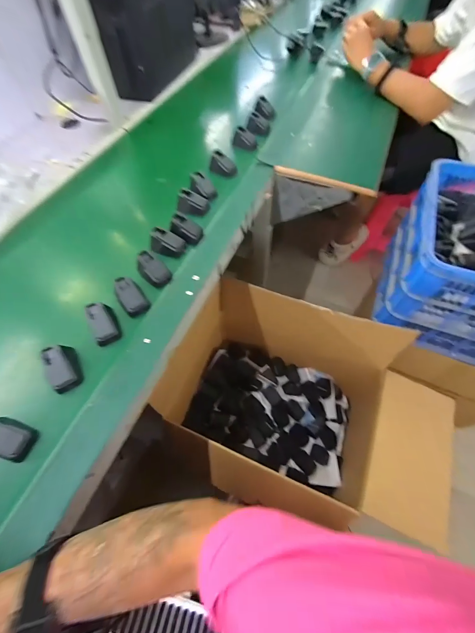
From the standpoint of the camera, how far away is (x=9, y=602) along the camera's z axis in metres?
0.23

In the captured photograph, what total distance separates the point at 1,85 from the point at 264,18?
113.4cm

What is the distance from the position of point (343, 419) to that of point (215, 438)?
1.381 ft

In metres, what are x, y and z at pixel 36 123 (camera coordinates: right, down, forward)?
(-0.604, -0.582, 0.832)

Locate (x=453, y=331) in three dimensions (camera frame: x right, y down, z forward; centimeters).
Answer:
(54.2, 3.9, 69.8)

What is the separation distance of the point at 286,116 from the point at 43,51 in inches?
31.77

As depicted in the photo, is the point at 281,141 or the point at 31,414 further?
the point at 281,141

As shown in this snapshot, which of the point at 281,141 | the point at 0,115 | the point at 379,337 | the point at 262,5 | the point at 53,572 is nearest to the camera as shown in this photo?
the point at 53,572

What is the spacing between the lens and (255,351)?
38.70 inches

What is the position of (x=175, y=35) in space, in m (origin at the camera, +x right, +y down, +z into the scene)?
(-0.210, -0.959, 0.940)

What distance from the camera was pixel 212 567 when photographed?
0.22 meters

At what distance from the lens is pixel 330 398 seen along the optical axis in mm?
921

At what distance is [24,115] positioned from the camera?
808mm

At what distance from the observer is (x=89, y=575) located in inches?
9.20

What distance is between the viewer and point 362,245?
1.34m

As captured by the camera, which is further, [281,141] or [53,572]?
[281,141]

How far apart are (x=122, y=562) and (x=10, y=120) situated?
3.603 ft

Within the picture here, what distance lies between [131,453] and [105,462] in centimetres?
67.1

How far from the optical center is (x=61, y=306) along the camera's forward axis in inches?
35.86

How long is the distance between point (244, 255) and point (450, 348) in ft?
2.20

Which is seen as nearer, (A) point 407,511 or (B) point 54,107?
(A) point 407,511

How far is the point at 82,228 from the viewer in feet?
2.98

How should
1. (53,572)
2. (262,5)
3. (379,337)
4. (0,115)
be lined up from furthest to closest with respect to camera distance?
(262,5)
(0,115)
(379,337)
(53,572)
